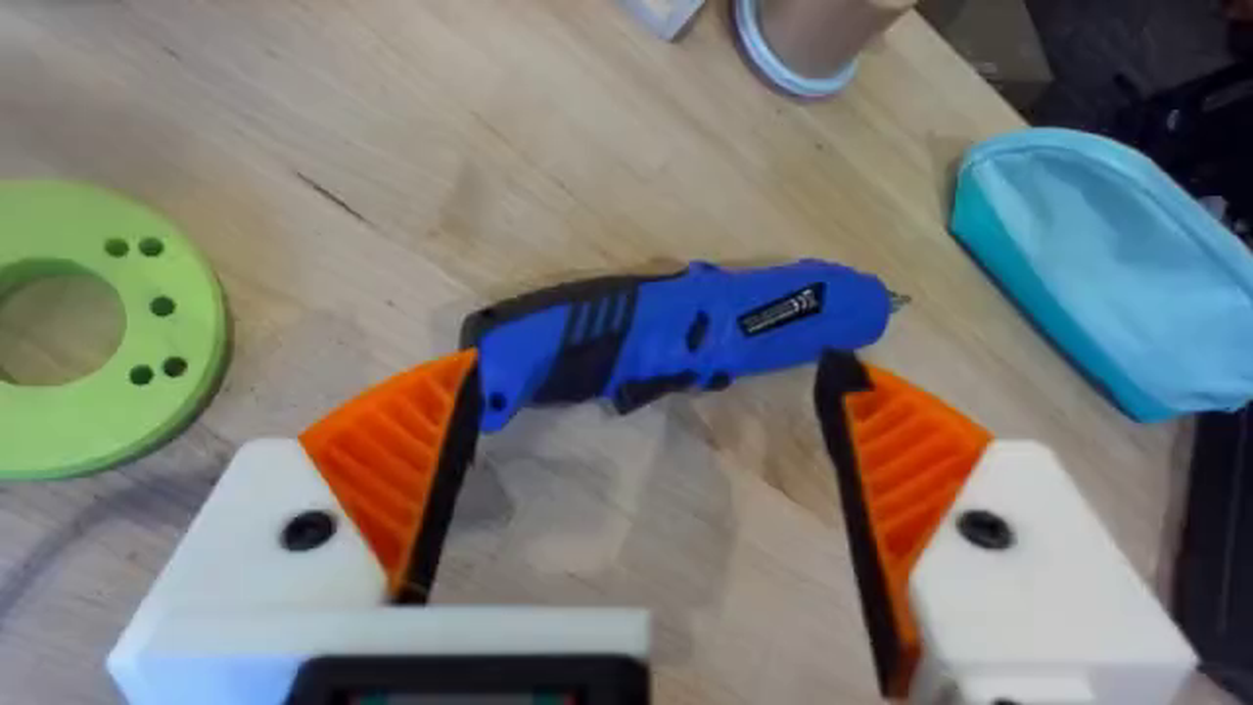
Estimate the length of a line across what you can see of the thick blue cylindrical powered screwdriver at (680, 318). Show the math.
Physical size ≈ 4.6 cm
Edges: (673, 275), (692, 389)
Size in the image = √((692 - 673)² + (389 - 275)²) = 116 px
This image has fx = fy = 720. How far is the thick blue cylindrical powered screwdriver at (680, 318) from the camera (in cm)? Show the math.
Depth = focal length · physical size / size in the image = 720 · 4.6 / 116 = 28.6 cm
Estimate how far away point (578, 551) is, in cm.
28.3
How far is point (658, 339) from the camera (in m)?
0.271
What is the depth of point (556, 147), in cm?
31.3
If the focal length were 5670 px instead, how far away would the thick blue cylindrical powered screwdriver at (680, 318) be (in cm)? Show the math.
Depth = focal length · physical size / size in the image = 5670 · 4.6 / 116 = 224.8 cm
